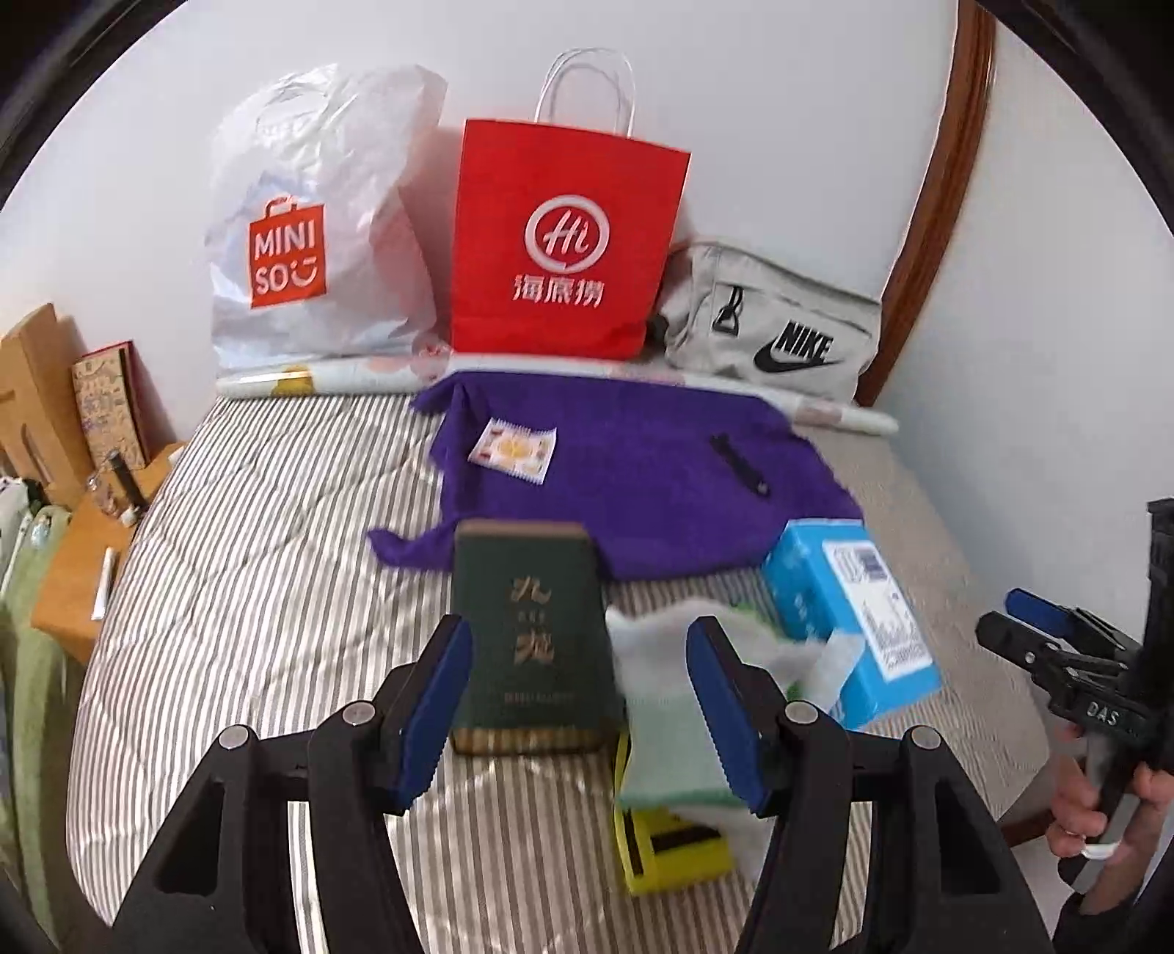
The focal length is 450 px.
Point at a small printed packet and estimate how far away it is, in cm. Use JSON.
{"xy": [519, 452], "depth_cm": 37.4}
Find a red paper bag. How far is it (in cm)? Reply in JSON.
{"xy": [564, 216], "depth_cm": 37.7}
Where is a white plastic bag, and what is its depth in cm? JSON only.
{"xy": [312, 249], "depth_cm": 29.6}
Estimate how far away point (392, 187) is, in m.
0.296
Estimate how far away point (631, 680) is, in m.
0.208
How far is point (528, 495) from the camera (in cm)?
34.5
